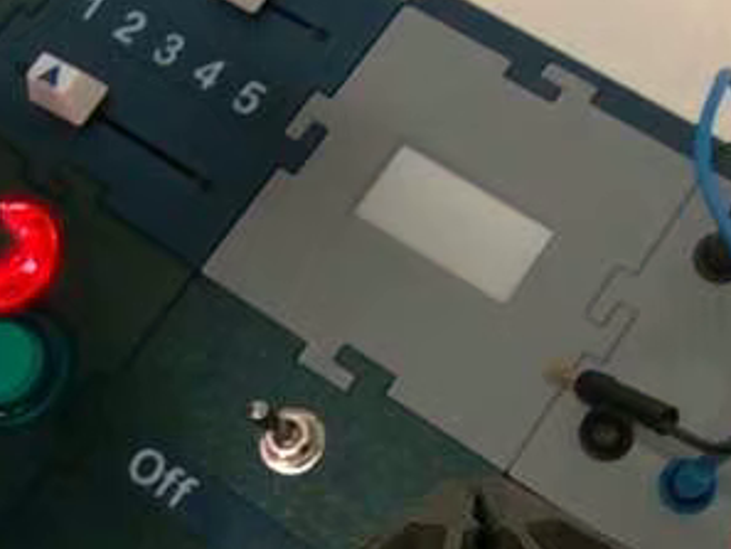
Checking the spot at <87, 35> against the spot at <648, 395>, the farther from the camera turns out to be the spot at <87, 35>.
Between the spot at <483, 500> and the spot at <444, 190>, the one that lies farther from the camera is the spot at <444, 190>.
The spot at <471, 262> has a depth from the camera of 280 mm.
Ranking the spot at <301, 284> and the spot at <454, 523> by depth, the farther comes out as the spot at <301, 284>.
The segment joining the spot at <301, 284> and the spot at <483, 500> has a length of 161 mm.
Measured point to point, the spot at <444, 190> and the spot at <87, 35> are 119 mm apart.
